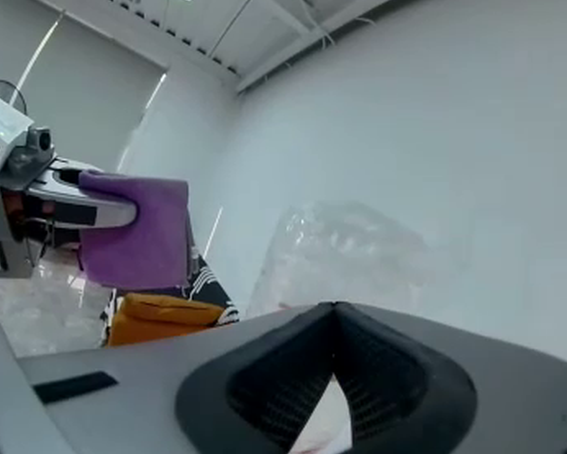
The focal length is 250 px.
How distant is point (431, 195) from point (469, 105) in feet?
1.14

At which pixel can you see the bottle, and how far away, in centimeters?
[349,235], 36.3 centimeters

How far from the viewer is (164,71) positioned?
2798 millimetres

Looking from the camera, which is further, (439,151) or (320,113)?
(320,113)

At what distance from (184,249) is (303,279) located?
0.18m

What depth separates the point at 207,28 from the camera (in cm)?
224.7

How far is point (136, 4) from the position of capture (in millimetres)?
1580

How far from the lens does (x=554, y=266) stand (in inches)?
13.83

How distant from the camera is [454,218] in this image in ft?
1.95

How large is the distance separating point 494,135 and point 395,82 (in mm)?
583

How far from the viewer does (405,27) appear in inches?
37.03

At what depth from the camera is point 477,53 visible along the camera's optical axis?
579 millimetres

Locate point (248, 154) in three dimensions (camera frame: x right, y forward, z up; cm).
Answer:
(-33.2, 219.1, 64.0)

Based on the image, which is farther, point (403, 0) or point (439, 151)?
point (403, 0)

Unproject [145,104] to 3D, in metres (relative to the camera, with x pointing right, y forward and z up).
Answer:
(-1.826, 2.808, 1.464)

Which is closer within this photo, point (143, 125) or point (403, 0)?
point (403, 0)

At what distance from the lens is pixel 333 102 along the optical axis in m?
1.31

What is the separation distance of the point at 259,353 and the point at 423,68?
1.18 metres
